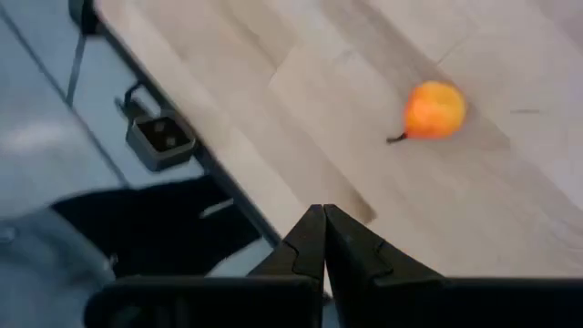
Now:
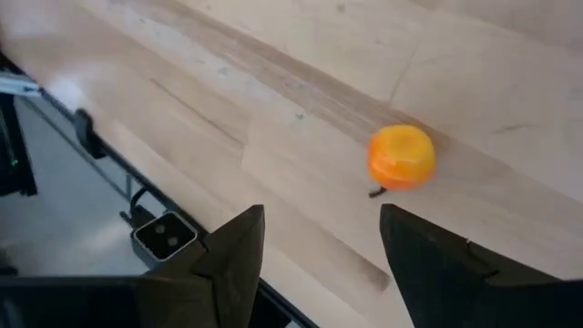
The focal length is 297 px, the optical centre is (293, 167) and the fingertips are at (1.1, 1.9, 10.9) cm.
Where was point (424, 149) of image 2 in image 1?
[459, 107]
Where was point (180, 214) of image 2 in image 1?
[178, 118]
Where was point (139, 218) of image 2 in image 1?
[136, 109]
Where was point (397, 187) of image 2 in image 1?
[420, 136]
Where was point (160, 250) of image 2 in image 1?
[158, 145]
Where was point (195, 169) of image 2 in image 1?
[209, 74]
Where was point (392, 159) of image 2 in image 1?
[431, 108]
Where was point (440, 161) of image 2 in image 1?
[464, 124]
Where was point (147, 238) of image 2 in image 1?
[147, 131]
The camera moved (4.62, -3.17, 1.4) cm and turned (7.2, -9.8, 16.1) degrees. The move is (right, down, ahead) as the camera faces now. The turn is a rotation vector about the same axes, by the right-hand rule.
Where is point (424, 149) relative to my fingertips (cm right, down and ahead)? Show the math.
In image 1: (459, 107)
Lens distortion: small
Without the rotation = (459, 107) rotated by (-7.2, 9.8, -16.1) degrees = (505, 86)
Disparity in x = 505 − 424 = 81 px
Pixels from centre = 505 − 293 = 212 px
Depth = (focal length × move right − pixels from centre × move ahead) ÷ disparity = (297 × 4.62 − 212 × 1.4) ÷ 81 = (1372.14 − 296.8) ÷ 81 = 1075.34 ÷ 81 = 13.3 cm
Right of the camera = (x − centre x) × depth ÷ focal length = (424 − 293) × 13.3 ÷ 297 = 5.9 cm
Down from the camera = (y − centre y) × depth ÷ focal length = (149 − 167) × 13.3 ÷ 297 = -0.8 cm
From the fingertips = (right, down, depth) − fingertips = (5.9, -0.8, 13.3) − (1.1, 1.9, 10.9) = (4.8, -2.7, 2.4) cm
If I closed now, would that point be between the fingertips? no
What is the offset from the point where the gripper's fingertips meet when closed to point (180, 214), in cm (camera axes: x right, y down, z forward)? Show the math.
In image 1: (178, 118)
Lens distortion: small
Without the rotation = (178, 118) rotated by (-7.2, 9.8, -16.1) degrees = (230, 182)
Disparity in x = 230 − 180 = 50 px
Pixels from centre = 230 − 293 = -63 px
Depth = (focal length × move right − pixels from centre × move ahead) ÷ disparity = (297 × 4.62 − (-63) × 1.4) ÷ 50 = (1372.14 − (-88.2)) ÷ 50 = 1460.34 ÷ 50 = 29.2 cm
Right of the camera = (x − centre x) × depth ÷ focal length = (180 − 293) × 29.2 ÷ 297 = -11.1 cm
Down from the camera = (y − centre y) × depth ÷ focal length = (214 − 167) × 29.2 ÷ 297 = 4.6 cm
From the fingertips = (right, down, depth) − fingertips = (-11.1, 4.6, 29.2) − (1.1, 1.9, 10.9) = (-12.2, 2.7, 18.3) cm
If I closed now, would that point be between the fingertips? no
